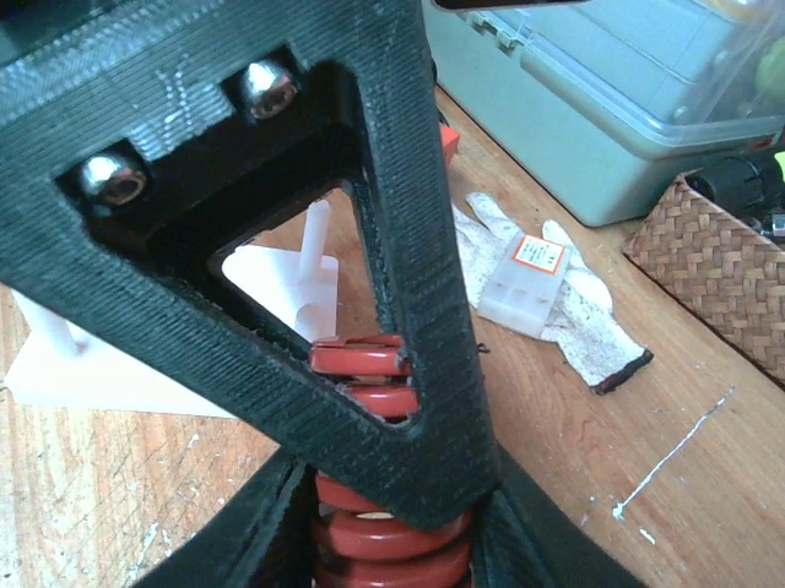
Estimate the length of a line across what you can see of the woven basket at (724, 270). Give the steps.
Actual size ≈ 7.9 cm
Edges: (700, 317), (764, 238)
Size in pixels = sqrt((764 - 700)^2 + (317 - 238)^2) = 102 px
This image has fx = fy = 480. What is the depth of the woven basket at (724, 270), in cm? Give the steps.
Depth = focal length * actual size / size in pixels = 480 * 7.9 / 102 = 37.2 cm
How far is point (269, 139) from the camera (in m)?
0.063
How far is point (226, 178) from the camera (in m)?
0.066
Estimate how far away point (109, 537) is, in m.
0.208
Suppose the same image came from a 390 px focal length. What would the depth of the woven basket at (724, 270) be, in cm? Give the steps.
Depth = focal length * actual size / size in pixels = 390 * 7.9 / 102 = 30.2 cm
